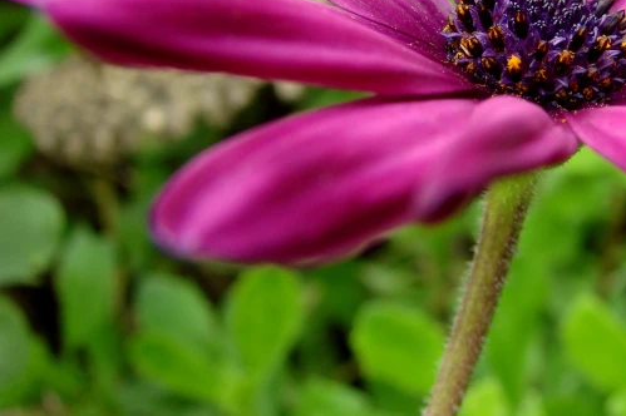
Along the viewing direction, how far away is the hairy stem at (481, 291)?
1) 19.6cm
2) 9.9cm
2
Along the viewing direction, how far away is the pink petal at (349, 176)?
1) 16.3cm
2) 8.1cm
2
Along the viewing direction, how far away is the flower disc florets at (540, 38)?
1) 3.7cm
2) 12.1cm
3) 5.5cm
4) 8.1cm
2
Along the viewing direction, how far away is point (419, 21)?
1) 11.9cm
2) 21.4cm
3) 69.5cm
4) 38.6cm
1
